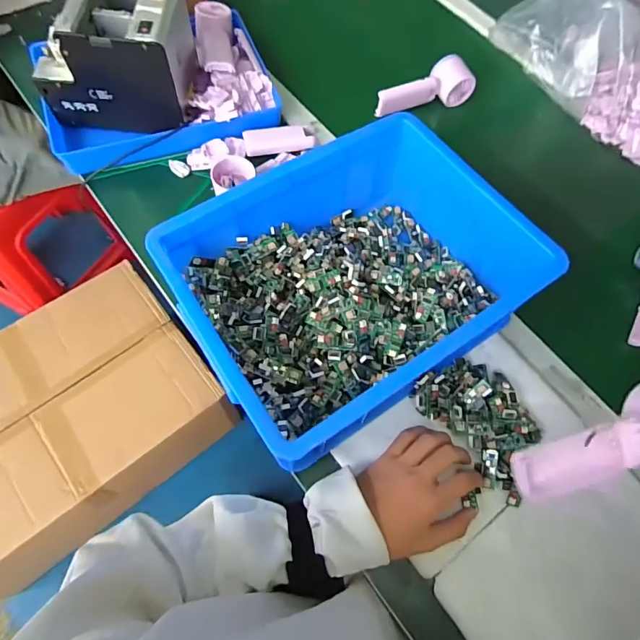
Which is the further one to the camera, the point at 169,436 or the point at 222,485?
the point at 222,485

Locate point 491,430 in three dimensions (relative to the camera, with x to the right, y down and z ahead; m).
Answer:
(0.184, 0.119, 0.452)

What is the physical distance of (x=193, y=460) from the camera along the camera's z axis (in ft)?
2.988

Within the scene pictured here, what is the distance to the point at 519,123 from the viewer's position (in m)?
0.754

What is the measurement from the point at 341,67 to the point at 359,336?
59.3cm

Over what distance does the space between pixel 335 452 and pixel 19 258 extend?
0.889 metres

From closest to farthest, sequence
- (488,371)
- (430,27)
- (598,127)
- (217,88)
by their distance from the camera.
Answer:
1. (488,371)
2. (217,88)
3. (598,127)
4. (430,27)

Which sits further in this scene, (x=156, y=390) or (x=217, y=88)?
(x=156, y=390)

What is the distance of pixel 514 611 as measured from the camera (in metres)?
0.404

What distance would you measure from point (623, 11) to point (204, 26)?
612 millimetres

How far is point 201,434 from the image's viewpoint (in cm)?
89.5

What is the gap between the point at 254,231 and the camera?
0.487 metres

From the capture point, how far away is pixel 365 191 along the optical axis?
552 mm

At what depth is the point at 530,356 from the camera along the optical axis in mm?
524

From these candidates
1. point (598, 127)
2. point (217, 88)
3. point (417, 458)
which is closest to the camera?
point (417, 458)

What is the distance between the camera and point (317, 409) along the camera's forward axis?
1.356 feet

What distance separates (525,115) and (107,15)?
26.38 inches

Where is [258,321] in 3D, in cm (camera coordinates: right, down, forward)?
(-6.2, 0.2, 43.1)

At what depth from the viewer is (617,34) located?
2.020ft

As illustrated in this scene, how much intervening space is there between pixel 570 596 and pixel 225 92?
0.709 m

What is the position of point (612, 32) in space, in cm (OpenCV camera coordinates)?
(42.9, -42.2, 61.9)

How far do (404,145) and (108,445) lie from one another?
29.82 inches

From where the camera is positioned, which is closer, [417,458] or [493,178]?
[417,458]
